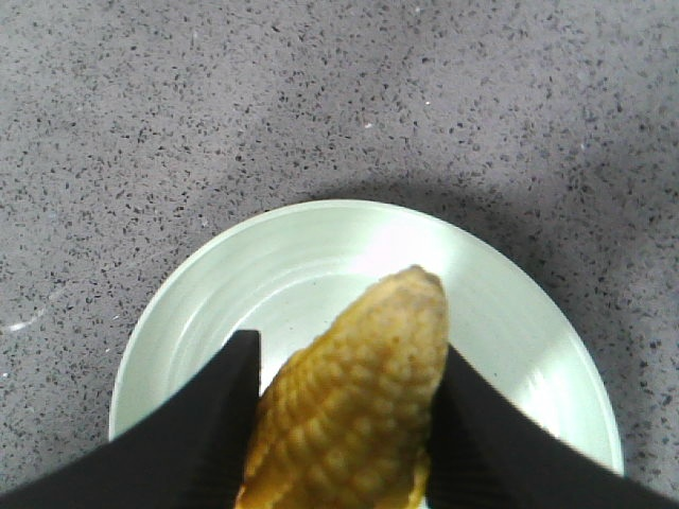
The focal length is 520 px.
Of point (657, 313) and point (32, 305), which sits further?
point (32, 305)

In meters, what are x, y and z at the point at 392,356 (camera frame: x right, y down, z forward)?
(0.009, 0.020, 0.088)

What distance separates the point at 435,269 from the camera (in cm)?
20.6

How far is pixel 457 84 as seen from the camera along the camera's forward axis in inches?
8.79

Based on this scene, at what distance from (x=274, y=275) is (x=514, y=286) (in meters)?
0.097

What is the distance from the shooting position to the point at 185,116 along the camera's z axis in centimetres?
25.0

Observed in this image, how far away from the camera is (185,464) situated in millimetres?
68

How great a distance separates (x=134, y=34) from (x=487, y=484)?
0.844 ft

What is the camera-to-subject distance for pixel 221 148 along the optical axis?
0.245 metres

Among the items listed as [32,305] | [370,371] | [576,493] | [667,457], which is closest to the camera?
[576,493]

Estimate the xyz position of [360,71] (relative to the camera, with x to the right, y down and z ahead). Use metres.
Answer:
(0.009, -0.075, 0.232)

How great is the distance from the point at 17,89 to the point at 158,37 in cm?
8.2

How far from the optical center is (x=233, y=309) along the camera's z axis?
0.755 ft

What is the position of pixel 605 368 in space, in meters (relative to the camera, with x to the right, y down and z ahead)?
(0.104, 0.050, 0.207)

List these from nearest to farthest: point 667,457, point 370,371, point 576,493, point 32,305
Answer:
1. point 576,493
2. point 370,371
3. point 667,457
4. point 32,305

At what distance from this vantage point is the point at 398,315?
3.55 inches

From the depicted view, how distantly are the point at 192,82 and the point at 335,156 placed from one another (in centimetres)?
7.9

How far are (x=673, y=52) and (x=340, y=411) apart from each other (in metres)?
0.203

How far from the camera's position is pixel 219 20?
24.7 centimetres

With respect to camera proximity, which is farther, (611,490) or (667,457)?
(667,457)

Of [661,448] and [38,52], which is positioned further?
[38,52]

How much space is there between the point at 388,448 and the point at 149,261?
19.2 centimetres

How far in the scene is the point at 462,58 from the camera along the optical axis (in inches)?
8.79
